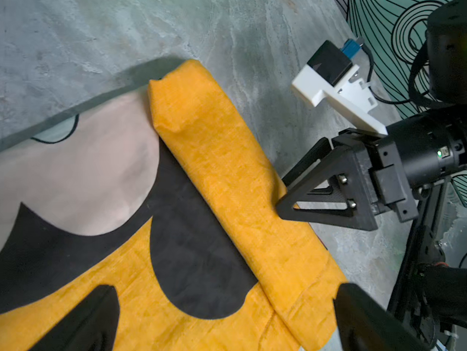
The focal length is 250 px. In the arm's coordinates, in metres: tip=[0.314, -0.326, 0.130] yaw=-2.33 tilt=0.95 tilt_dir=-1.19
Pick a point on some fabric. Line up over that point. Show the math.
Fabric: at (80, 211)
Where the gripper would land: (149, 272)
Error right in the picture ≈ -0.054 m
Error up in the picture ≈ 0.040 m
Picture right, in the arm's axes = (cos(yaw), sin(yaw)) = (cos(-2.33), sin(-2.33)) = (-0.688, -0.725)
Picture up, in the arm's axes = (-sin(yaw), cos(yaw)) = (0.725, -0.688)
Move = error right · picture right + error up · picture up = -0.054 · (-0.688, -0.725) + 0.040 · (0.725, -0.688) = (0.066, 0.012) m
Target = tip + move = (0.314, -0.326) + (0.066, 0.012) = (0.380, -0.314) m
Length of the move = √(0.066² + 0.012²) = 0.067 m
Already lined up (within 0.02 m)? 0.067 ≥ 0.02, so no
